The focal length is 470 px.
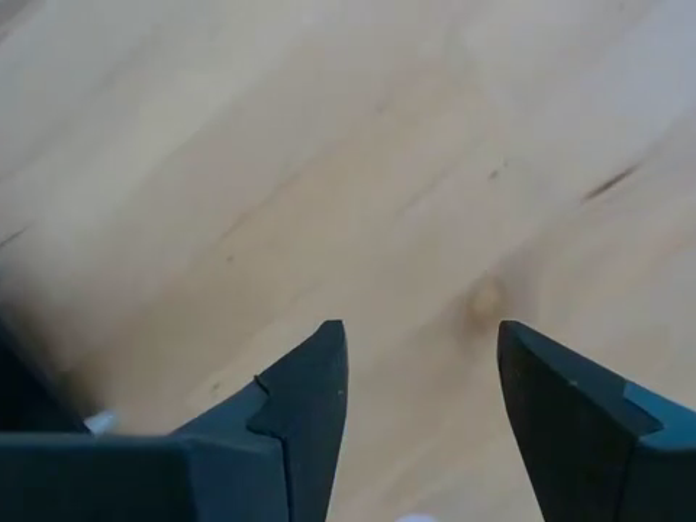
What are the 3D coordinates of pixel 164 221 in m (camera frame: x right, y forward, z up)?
(-0.090, 0.237, 0.020)

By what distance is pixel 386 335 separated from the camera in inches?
9.07

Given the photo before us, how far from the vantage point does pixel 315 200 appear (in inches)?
9.01

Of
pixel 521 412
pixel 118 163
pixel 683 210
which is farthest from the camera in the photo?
pixel 118 163

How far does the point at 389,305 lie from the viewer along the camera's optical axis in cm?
22.9

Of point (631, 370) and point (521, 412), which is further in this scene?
point (631, 370)

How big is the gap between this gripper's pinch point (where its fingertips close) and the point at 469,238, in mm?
125

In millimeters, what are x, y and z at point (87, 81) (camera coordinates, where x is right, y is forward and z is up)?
(-127, 236, 87)

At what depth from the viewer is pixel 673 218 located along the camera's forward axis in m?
0.211

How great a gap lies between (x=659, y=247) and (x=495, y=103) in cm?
10.3

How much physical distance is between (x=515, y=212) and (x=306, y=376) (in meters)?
0.171

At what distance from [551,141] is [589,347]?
101mm

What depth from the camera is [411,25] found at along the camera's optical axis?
21.8 centimetres

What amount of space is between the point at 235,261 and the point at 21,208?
0.371 ft

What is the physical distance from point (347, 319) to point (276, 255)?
0.047m

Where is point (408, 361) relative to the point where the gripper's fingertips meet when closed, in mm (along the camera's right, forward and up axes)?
(13, 122, -30)

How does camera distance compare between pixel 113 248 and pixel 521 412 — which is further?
pixel 113 248

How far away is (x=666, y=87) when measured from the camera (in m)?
0.207

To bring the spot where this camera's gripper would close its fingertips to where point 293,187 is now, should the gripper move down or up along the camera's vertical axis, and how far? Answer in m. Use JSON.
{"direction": "up", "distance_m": 0.056}

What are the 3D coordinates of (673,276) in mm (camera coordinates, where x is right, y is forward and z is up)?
(155, 214, -7)

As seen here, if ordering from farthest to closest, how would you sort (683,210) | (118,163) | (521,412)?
1. (118,163)
2. (683,210)
3. (521,412)

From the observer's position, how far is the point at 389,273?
228 mm

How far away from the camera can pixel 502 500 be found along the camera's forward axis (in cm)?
23.1

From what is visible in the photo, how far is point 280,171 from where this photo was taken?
9.04 inches

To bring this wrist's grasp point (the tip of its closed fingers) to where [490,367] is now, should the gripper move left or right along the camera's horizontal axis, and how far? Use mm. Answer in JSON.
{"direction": "right", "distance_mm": 54}

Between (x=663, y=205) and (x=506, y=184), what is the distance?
7.4 centimetres

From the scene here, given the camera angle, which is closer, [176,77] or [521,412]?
[521,412]
